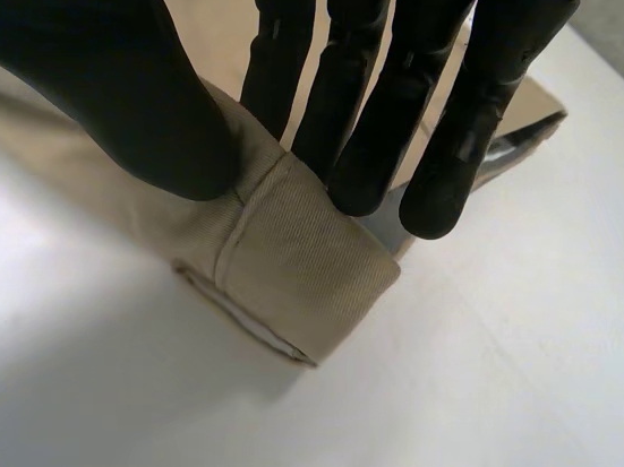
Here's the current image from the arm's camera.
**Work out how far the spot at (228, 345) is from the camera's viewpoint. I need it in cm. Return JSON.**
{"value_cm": 17.1}

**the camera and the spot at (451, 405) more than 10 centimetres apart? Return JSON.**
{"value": true}

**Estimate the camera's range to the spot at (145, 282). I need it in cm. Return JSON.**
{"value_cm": 16.8}

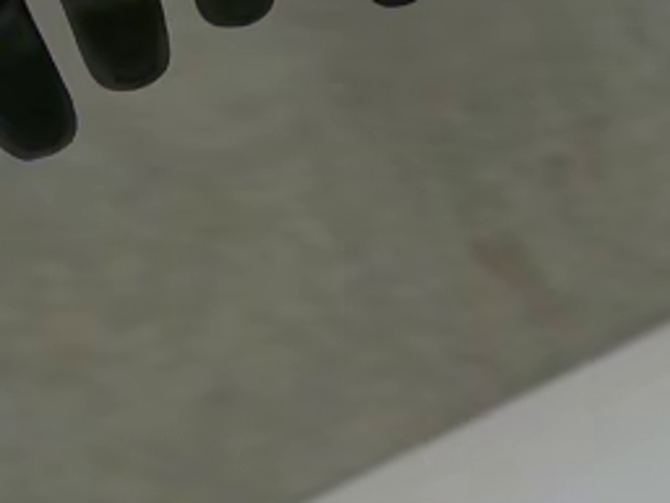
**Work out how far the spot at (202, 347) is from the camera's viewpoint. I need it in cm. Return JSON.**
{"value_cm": 74.7}

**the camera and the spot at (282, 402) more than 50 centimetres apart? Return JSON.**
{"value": true}

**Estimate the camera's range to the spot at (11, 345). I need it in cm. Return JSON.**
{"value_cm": 72.6}

